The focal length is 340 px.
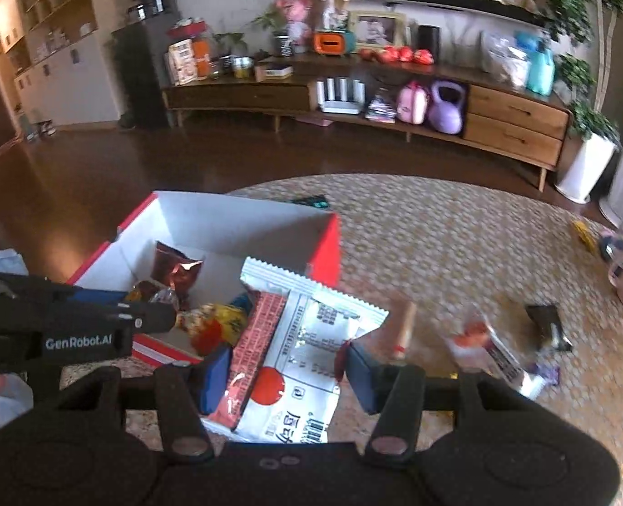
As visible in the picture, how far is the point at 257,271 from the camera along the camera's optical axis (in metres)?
0.155

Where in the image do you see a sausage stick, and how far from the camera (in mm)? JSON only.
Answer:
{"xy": [405, 329], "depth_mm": 373}

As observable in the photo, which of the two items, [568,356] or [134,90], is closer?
[568,356]

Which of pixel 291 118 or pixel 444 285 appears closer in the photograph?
pixel 444 285

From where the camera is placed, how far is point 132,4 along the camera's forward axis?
6.098 ft

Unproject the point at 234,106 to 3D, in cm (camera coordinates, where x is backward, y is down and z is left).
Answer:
(-195.1, -92.3, 47.0)

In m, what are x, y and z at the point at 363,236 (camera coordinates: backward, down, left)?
(-0.509, -0.025, -0.079)

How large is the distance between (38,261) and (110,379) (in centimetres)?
186.4

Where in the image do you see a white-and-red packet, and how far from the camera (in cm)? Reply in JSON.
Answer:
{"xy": [299, 351], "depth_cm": 13.8}

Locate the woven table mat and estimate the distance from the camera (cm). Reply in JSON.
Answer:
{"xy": [457, 243], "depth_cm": 48.7}

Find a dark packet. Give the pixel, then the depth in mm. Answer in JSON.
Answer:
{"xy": [548, 324], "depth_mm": 333}

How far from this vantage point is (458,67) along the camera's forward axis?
1462mm

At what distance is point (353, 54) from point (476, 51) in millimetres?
681

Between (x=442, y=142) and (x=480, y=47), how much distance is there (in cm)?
61.9

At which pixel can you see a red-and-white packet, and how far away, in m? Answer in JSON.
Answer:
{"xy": [494, 351], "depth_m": 0.304}

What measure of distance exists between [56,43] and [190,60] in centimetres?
218.6

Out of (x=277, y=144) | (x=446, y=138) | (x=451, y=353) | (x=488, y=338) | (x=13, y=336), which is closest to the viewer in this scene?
(x=13, y=336)

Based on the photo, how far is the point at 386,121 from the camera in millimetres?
1621

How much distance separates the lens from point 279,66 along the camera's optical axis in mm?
1743

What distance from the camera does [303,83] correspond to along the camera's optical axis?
167.2cm

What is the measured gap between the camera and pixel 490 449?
5.0 cm

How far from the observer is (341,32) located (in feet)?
4.898

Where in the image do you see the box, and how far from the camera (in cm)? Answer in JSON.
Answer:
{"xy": [226, 229], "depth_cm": 45.6}
